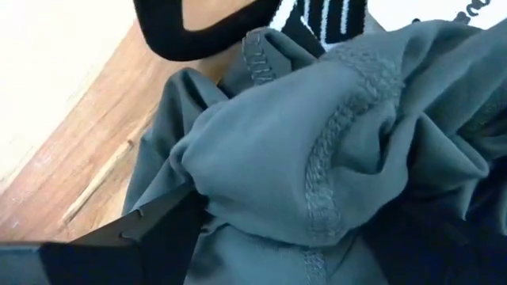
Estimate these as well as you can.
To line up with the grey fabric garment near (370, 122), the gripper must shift right.
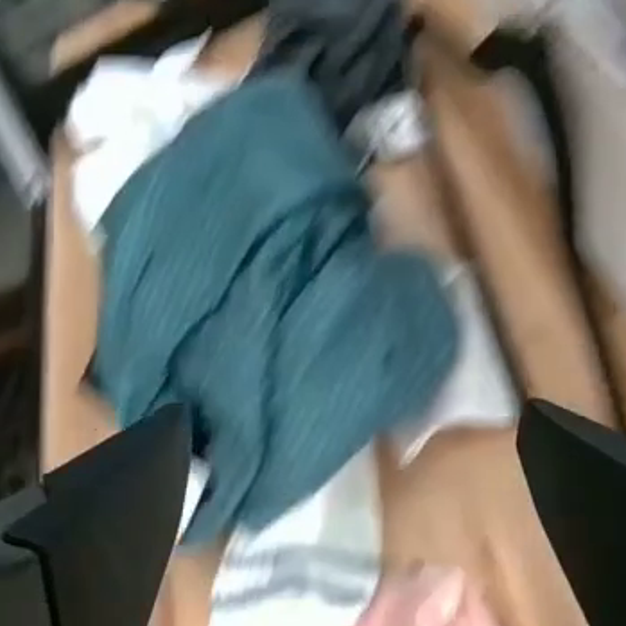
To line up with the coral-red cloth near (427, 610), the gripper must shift right.
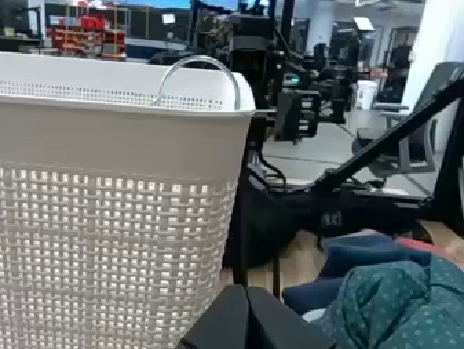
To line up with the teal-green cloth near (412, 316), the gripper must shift right.
